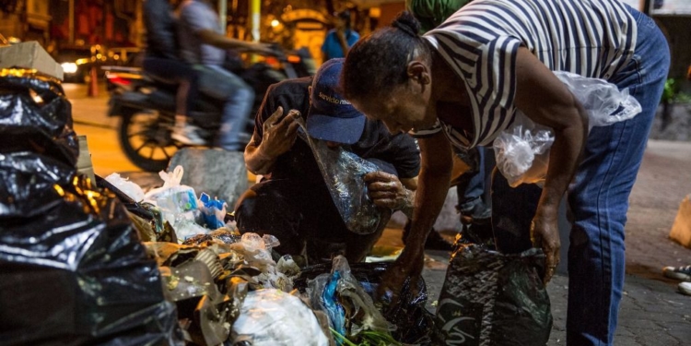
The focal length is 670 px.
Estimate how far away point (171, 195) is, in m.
3.302
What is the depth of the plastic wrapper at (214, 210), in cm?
336.7
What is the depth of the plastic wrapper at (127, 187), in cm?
310.2
